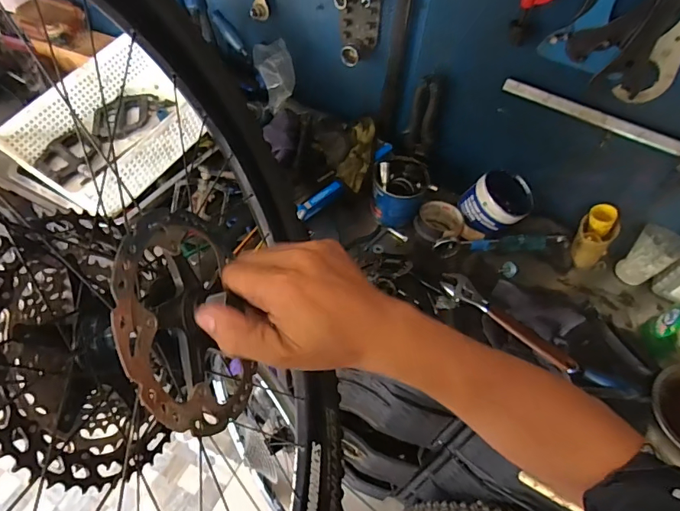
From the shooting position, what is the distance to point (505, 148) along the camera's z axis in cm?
76.8

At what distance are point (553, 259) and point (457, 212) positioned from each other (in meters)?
0.198

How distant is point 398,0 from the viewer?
2.204 ft

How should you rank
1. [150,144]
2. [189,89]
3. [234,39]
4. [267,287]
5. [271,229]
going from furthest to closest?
1. [234,39]
2. [150,144]
3. [271,229]
4. [189,89]
5. [267,287]

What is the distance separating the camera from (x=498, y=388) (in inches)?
12.42

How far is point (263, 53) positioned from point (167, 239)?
61.0cm

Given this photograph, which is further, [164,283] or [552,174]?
[552,174]

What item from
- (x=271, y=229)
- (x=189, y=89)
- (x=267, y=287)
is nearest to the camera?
(x=267, y=287)

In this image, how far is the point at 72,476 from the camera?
0.277 m

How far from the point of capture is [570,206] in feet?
2.549

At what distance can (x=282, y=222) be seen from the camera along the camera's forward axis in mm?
614

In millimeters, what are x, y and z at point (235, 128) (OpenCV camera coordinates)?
(-131, -159, 550)

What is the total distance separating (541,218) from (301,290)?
25.85 inches

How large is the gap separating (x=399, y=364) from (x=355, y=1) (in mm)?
619

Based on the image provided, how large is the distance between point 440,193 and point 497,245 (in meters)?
0.157

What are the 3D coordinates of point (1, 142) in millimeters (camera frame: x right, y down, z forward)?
(-555, -184, 716)

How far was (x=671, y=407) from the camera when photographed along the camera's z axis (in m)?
0.645

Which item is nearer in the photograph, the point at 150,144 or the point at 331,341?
the point at 331,341

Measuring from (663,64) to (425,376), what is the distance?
569mm

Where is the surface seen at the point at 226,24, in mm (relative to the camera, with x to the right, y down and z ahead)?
(-197, -400, 760)

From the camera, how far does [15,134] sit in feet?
2.395

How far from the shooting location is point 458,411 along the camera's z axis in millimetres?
333

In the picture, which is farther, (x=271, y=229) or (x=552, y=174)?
(x=552, y=174)
